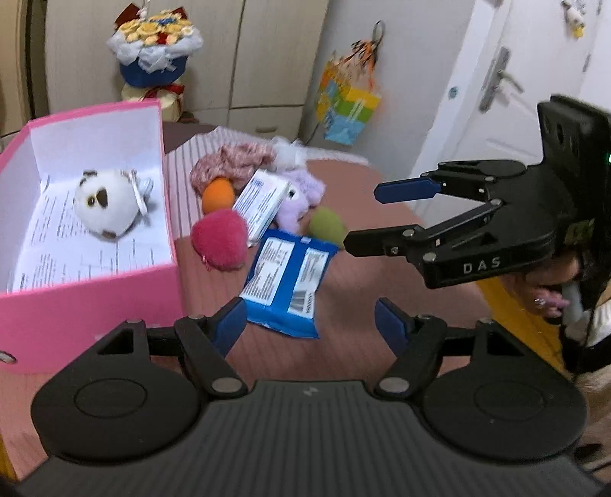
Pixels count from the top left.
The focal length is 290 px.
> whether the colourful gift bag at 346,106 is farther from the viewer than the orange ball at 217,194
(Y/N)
Y
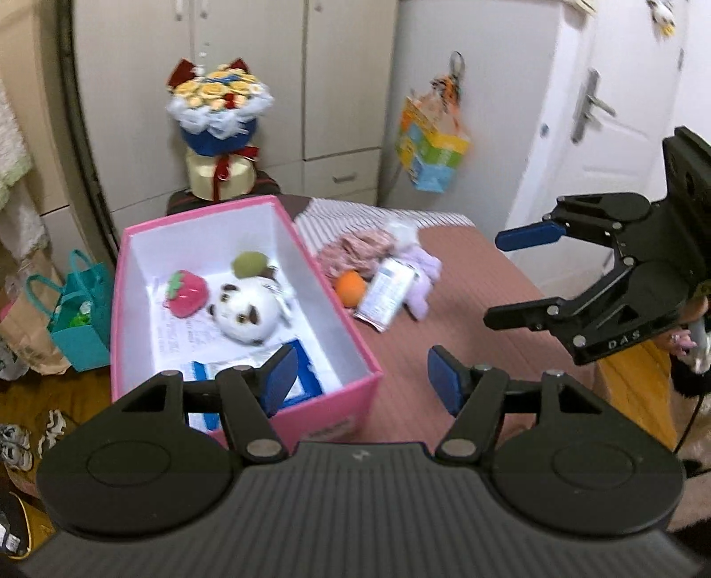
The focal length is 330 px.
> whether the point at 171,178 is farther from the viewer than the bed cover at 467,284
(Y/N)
Y
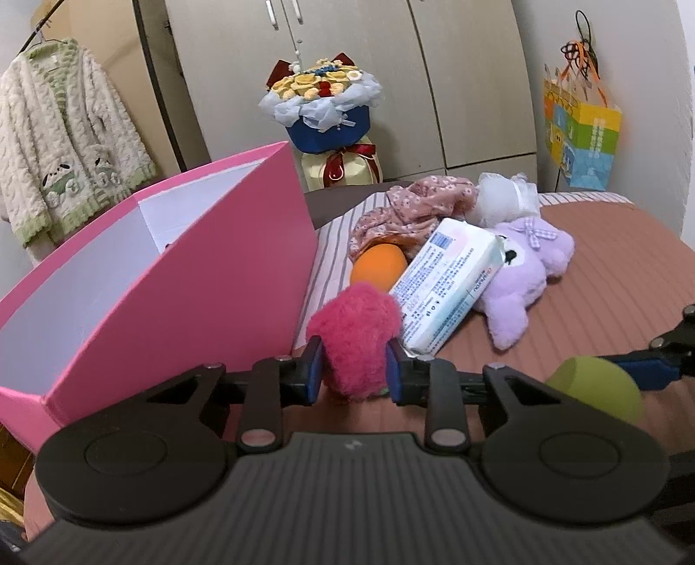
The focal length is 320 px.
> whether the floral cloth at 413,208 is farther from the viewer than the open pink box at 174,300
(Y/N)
Y
